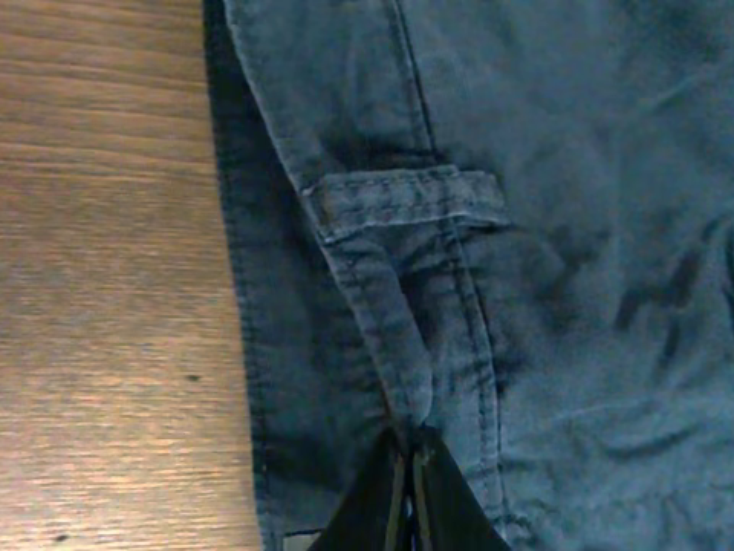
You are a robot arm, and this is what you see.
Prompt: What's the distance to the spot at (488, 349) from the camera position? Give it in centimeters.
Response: 14.9 cm

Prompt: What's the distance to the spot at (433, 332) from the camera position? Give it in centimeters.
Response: 14.8 cm

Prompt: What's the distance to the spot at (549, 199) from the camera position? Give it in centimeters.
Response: 15.8 cm

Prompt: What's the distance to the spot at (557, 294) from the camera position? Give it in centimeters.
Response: 15.6 cm

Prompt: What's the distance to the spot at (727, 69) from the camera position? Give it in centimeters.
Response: 16.5 cm

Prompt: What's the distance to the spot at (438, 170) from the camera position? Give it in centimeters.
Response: 15.2 cm

